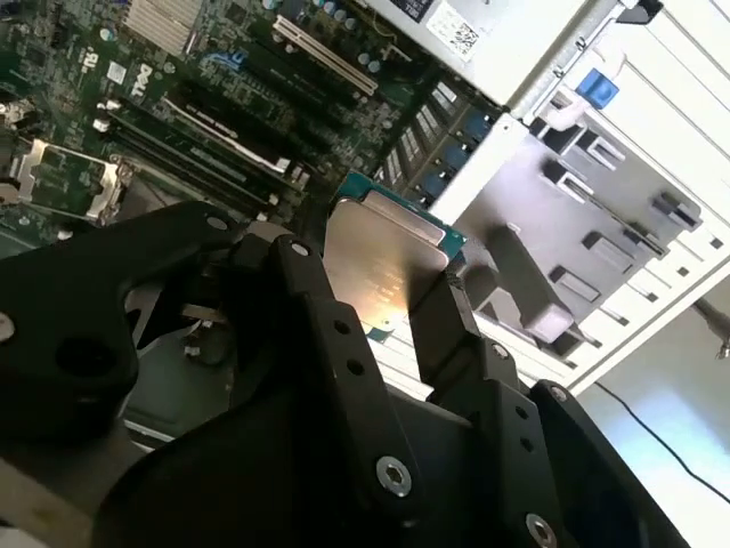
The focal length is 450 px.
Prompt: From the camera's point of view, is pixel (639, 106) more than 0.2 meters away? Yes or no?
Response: yes

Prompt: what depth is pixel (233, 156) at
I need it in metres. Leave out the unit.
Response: 0.382

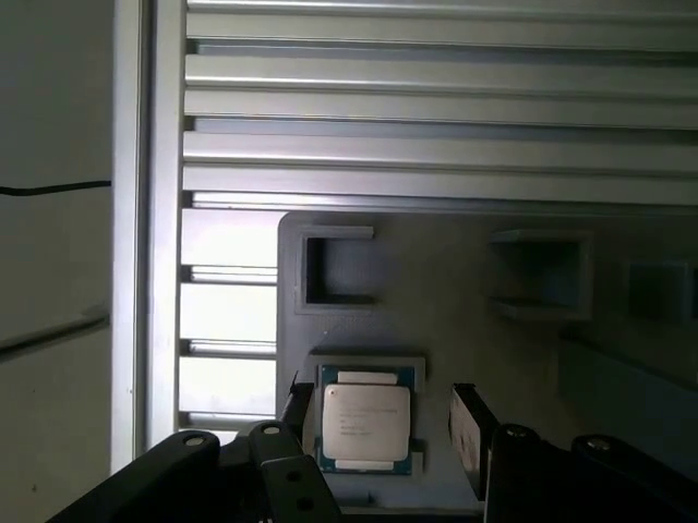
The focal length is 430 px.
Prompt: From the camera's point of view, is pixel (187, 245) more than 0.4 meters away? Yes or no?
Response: no

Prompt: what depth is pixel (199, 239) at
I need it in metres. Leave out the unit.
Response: 0.227

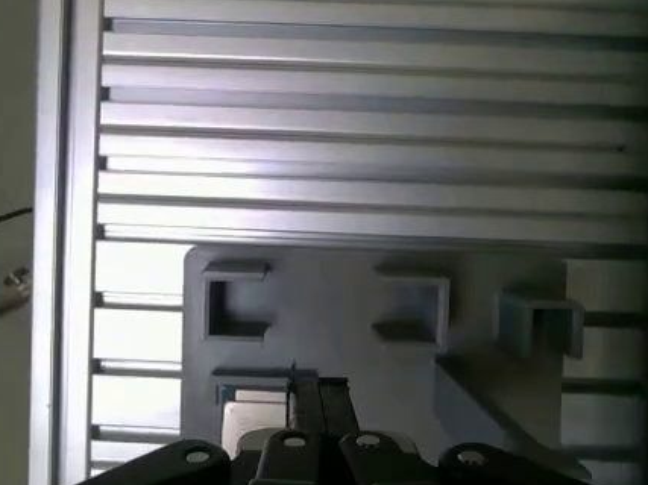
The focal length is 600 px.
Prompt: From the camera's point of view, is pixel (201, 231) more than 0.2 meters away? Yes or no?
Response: yes

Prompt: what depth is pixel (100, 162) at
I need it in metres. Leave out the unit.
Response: 0.336

